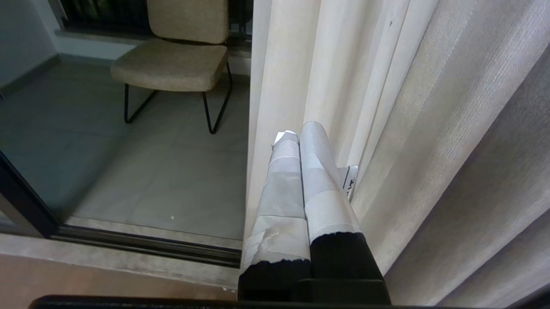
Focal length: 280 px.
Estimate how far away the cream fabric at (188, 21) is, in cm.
190.7
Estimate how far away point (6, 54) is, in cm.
187.4
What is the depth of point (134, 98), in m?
2.025
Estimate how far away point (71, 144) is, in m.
1.640
